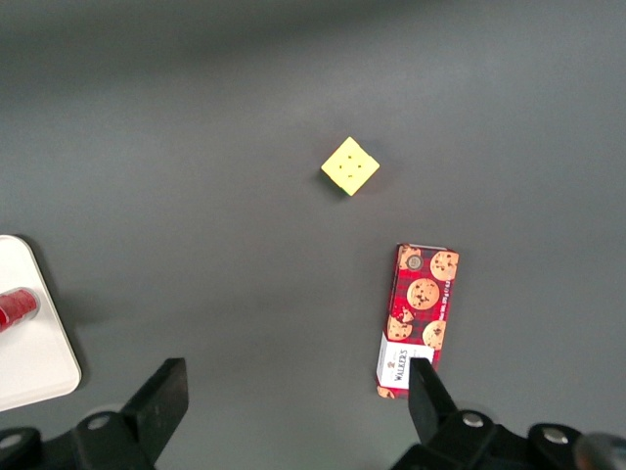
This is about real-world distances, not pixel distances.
Between point [367, 195] and point [541, 375], the distance is 0.424 meters.
In this image, the depth of point [320, 125] is roughly 0.544 meters.
Relative to the camera, point [367, 195] sits at a depth of 0.563 meters.
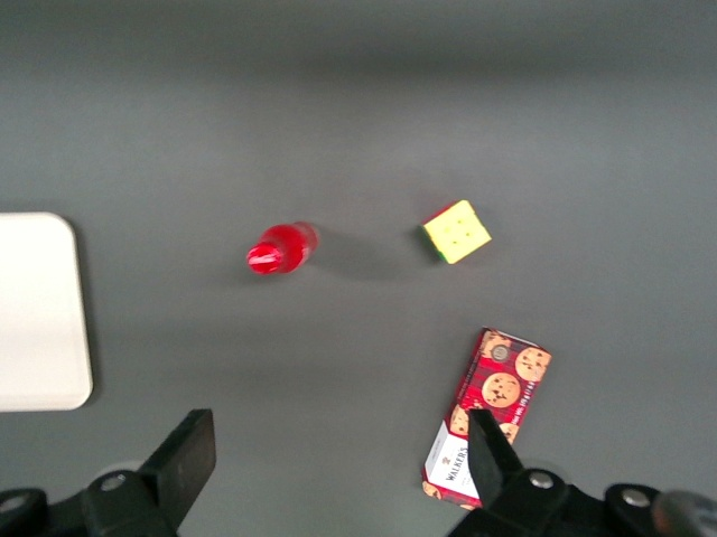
Between point [92, 163] and point [476, 420], the distance is 0.597 meters.
In this image, the depth of point [540, 520] is roughly 0.082 meters.
Relative to the camera, point [92, 163] sits at a depth of 0.551 meters.
